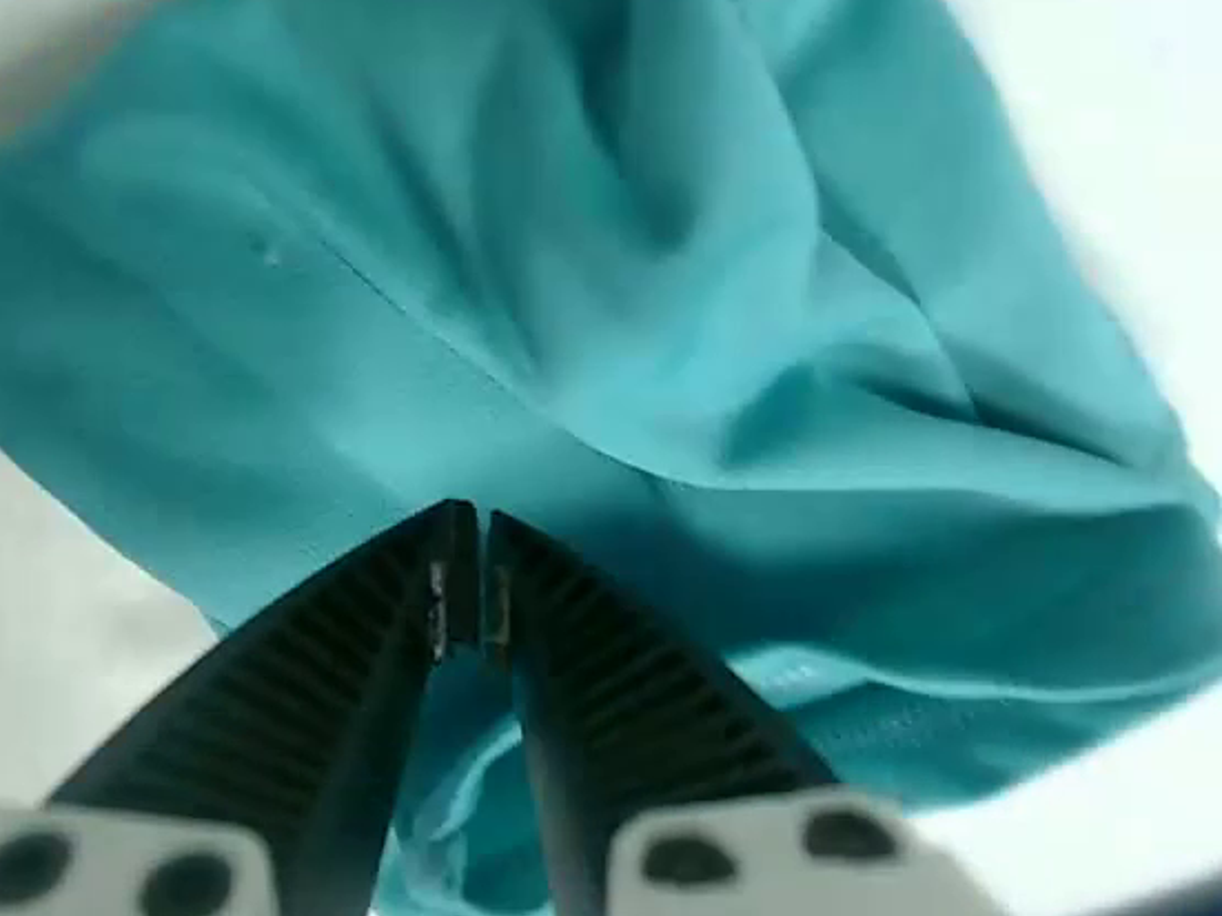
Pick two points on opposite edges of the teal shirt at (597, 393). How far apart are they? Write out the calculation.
Physical span ≈ 14.7 cm
Edges: (201, 611), (1023, 160)
Apparent span = √((1023 − 201)² + (611 − 160)²) = 938 px
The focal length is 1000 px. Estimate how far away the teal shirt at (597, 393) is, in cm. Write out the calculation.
Depth = focal length × physical span / apparent span = 1000 × 14.7 / 938 = 15.7 cm
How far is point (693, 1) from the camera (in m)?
0.134
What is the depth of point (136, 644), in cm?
18.5
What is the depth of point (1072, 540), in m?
0.169
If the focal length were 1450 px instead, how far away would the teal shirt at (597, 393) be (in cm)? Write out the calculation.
Depth = focal length × physical span / apparent span = 1450 × 14.7 / 938 = 22.7 cm
